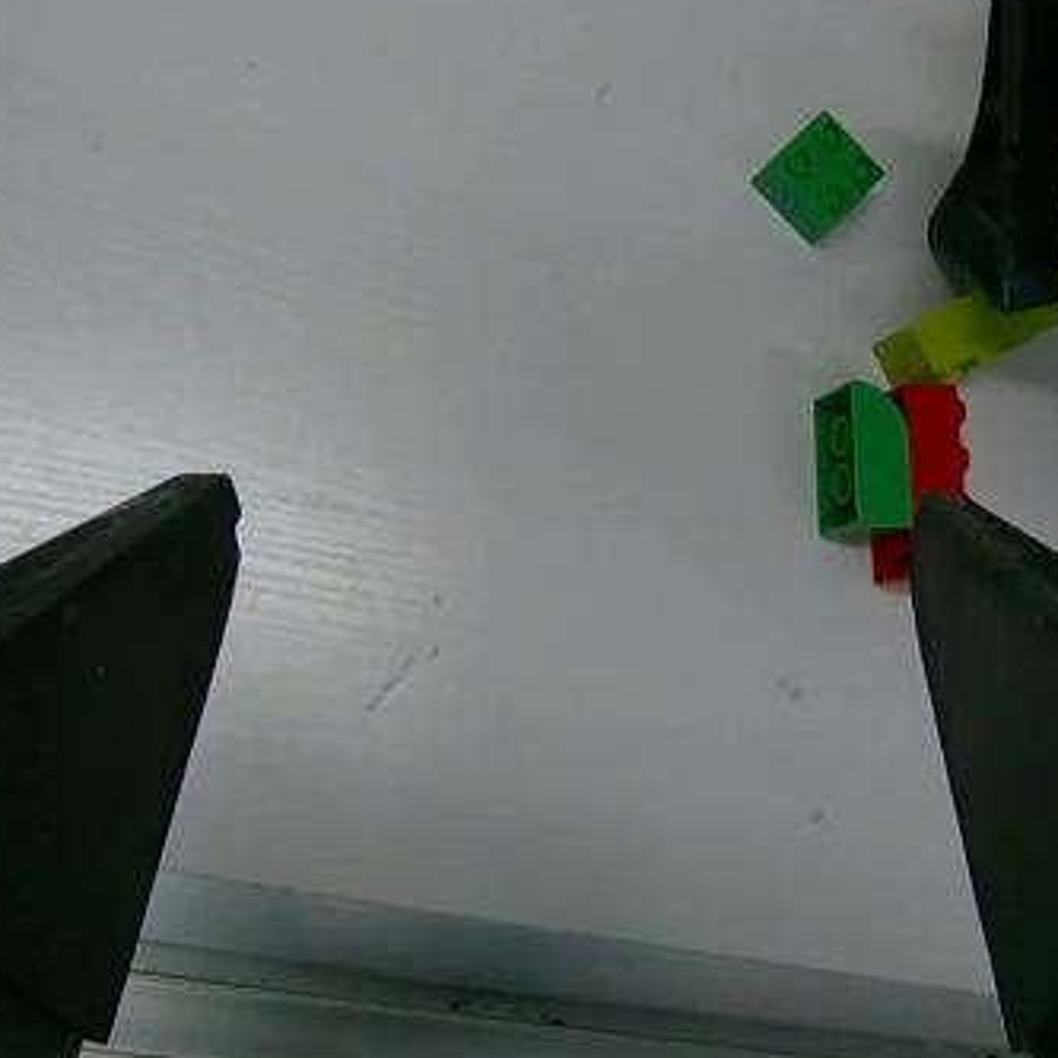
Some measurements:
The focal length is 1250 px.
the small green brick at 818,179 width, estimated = 3.5 centimeters
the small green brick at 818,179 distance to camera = 42.7 centimeters
